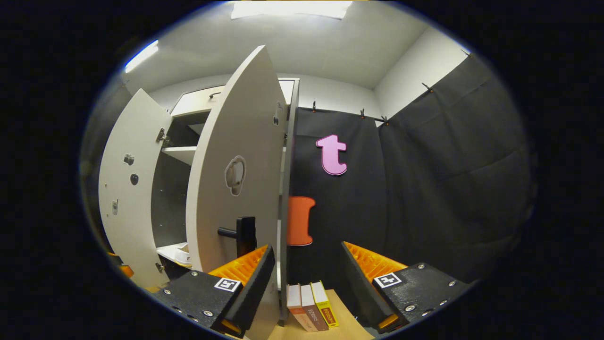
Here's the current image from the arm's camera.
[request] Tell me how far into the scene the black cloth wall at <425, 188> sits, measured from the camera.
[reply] 537 millimetres
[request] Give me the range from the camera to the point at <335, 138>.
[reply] 904 millimetres
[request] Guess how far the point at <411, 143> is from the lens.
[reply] 661 millimetres
